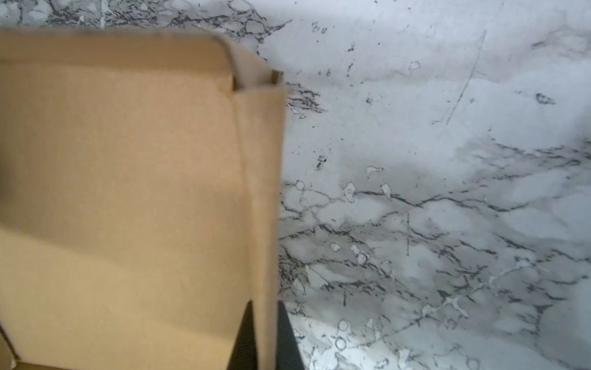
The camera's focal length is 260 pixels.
Q: What's the z-distance of the surface at (458, 350) from the camera?
A. 139 mm
B. 232 mm
C. 84 mm
D. 386 mm
A: A
Q: Less than 80 mm from the camera: is that where the surface at (523, 174) is?
A. Yes
B. No
A: B
Q: Looking at this photo, what's the depth of the surface at (52, 114)?
A. 172 mm
B. 42 mm
C. 85 mm
D. 21 mm
A: C
Q: From the camera's point of view, is the surface at (558, 251) more than 70 mm away?
A. No
B. Yes
A: B
Q: I'd like the distance from the camera to the surface at (168, 230).
A. 69 mm
B. 102 mm
A: B
Q: At what distance from the camera does the surface at (133, 246) appear?
A. 60 mm
B. 105 mm
A: B
